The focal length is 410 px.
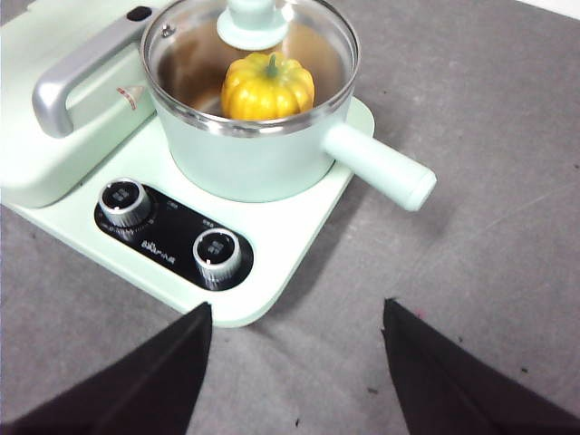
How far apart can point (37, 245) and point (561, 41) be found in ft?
2.26

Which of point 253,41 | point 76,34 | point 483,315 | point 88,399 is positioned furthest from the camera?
point 76,34

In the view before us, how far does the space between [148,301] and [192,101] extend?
0.18 m

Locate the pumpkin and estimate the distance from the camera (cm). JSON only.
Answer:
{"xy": [267, 86], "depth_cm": 33.4}

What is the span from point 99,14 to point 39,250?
0.762 ft

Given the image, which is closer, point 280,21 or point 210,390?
point 280,21

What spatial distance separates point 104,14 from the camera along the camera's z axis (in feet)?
1.32

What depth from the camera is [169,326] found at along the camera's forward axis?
4.11 inches

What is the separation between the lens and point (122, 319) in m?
0.33

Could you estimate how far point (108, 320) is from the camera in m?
0.33

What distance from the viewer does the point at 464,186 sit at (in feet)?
1.40

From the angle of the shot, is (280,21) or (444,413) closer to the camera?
(444,413)

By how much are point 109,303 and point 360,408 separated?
0.22 metres

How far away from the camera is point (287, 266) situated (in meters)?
0.31

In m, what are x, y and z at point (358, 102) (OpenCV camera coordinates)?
(0.061, -0.113, 0.407)

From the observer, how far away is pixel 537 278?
1.226ft

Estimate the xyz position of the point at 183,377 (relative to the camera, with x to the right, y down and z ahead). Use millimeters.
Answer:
(-27, 39, 98)

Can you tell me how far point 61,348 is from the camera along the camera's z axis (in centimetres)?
31.9
